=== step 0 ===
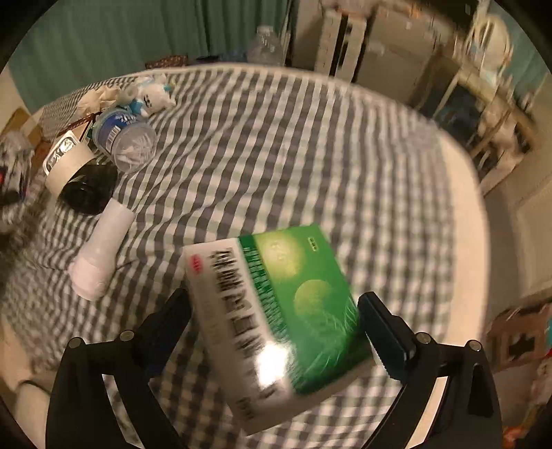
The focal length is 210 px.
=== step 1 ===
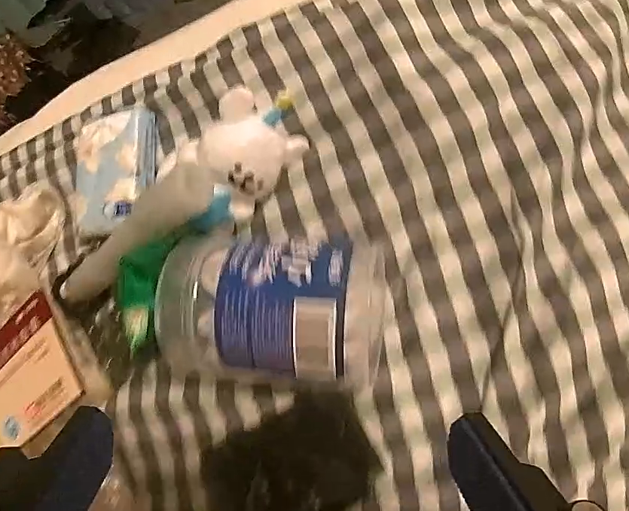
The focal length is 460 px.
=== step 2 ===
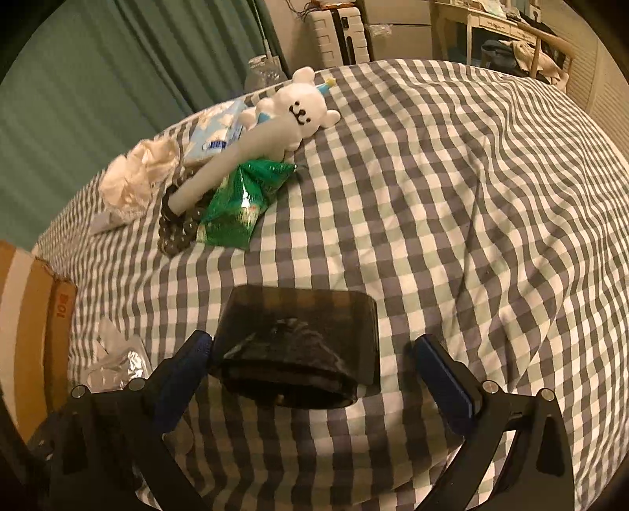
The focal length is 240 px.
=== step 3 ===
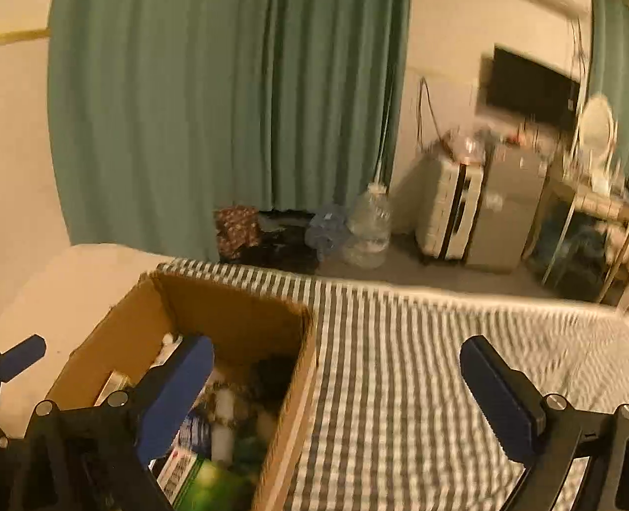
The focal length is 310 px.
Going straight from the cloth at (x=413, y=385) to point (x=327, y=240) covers 134 centimetres.
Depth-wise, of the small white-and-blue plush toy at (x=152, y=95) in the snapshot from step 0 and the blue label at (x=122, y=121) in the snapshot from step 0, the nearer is the blue label.
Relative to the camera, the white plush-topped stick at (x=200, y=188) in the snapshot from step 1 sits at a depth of 20 centimetres.
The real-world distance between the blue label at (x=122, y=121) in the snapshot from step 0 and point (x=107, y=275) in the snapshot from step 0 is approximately 15 centimetres.
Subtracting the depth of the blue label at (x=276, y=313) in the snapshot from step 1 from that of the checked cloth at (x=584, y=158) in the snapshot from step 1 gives 3 centimetres.
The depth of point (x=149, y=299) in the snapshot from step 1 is 19 centimetres.
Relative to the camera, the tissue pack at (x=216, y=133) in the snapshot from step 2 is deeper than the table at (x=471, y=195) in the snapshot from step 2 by 6 centimetres.
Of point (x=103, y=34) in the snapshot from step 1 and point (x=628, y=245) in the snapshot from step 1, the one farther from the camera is point (x=103, y=34) in the snapshot from step 1.
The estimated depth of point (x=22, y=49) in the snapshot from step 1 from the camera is 128 centimetres.
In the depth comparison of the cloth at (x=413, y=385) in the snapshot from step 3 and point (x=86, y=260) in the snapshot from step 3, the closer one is the cloth at (x=413, y=385) in the snapshot from step 3.
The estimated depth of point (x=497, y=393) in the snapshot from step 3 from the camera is 7 centimetres.
